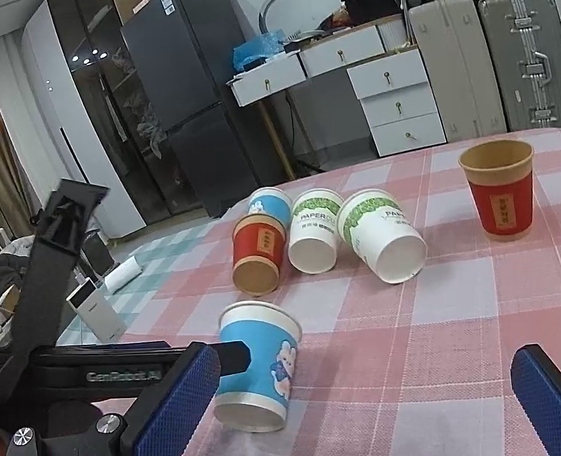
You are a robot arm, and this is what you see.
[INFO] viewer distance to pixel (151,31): 1.8 m
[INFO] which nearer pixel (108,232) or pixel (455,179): Pixel (455,179)
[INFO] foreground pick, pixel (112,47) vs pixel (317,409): Pixel (317,409)
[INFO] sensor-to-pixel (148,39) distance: 1.8 m
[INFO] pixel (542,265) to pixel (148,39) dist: 2.2 m
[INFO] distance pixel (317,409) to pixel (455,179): 0.4 m
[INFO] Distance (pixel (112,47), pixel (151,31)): 0.6 m
